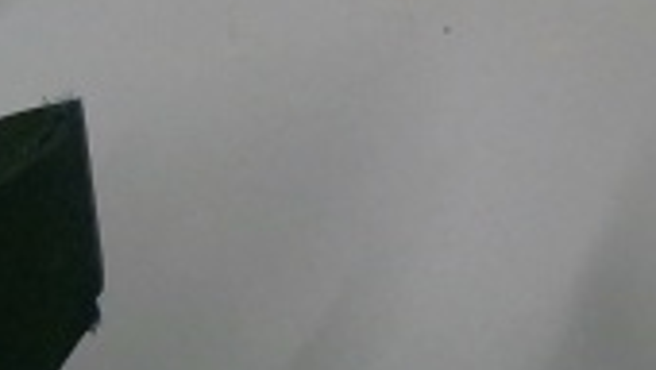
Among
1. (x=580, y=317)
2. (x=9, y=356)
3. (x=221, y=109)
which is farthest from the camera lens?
(x=221, y=109)

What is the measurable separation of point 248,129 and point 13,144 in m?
0.087

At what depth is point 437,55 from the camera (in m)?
0.173

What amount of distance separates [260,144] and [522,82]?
0.055 meters

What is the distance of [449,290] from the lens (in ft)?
0.476

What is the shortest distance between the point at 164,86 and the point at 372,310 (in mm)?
61

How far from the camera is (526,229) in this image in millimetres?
152

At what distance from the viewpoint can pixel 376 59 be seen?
0.566 ft

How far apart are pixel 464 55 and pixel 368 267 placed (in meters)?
0.054

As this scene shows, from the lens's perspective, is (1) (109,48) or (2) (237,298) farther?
(1) (109,48)

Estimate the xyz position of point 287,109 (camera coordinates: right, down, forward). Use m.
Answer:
(-0.008, -0.015, 0.165)

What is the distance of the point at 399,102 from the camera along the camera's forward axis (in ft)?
0.546

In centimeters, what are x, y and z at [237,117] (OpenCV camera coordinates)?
(-1.7, -1.3, 16.4)

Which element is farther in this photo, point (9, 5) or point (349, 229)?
point (9, 5)

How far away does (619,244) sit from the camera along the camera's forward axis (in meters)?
0.150

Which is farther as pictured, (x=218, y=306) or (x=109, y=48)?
(x=109, y=48)

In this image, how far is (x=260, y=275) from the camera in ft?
0.480

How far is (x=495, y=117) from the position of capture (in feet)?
0.542

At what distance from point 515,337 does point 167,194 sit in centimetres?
6.6

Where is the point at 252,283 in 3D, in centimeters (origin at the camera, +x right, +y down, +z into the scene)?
(-1.2, 1.6, 14.6)

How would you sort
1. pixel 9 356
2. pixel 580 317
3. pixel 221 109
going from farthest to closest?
pixel 221 109
pixel 580 317
pixel 9 356

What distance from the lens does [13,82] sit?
16.8 cm
